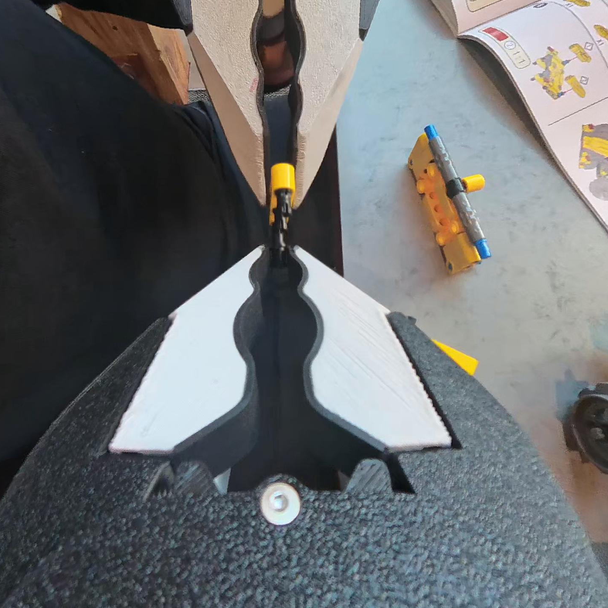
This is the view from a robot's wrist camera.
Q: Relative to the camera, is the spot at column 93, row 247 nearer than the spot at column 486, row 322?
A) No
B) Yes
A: B
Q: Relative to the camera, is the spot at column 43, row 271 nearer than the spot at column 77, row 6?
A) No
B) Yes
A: B
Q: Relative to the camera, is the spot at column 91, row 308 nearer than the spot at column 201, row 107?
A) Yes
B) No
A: A
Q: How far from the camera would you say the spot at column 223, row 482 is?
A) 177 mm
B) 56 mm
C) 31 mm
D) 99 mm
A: D
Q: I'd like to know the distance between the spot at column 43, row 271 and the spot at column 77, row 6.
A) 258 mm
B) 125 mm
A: A
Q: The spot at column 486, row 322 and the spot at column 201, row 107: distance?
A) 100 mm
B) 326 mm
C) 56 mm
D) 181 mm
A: B
